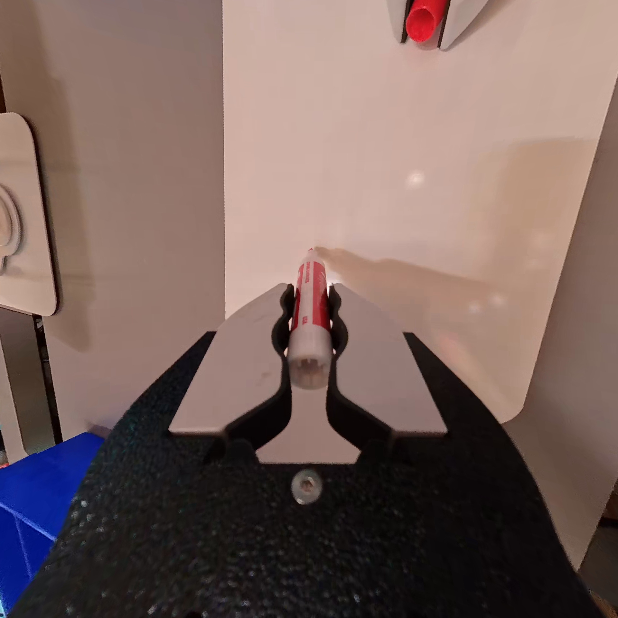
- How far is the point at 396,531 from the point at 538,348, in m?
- 0.174 metres
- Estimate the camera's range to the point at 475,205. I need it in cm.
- 15.7 centimetres
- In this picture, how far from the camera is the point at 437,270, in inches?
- 6.7 inches
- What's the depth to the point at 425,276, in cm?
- 17.5 centimetres
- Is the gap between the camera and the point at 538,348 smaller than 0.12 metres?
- no
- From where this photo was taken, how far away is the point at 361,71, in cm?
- 16.3 centimetres
